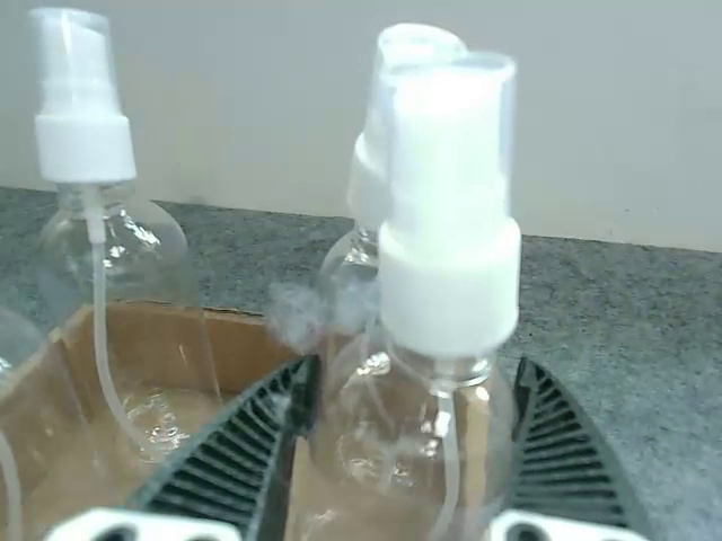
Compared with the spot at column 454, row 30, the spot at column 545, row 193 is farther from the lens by 4.2 cm.
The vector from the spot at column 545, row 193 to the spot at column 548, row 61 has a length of 7.9 cm.
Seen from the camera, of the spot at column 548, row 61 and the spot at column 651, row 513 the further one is the spot at column 548, row 61.
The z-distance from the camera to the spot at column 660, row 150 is 29.5 cm.
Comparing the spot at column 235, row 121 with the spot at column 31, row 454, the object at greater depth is the spot at column 235, row 121.
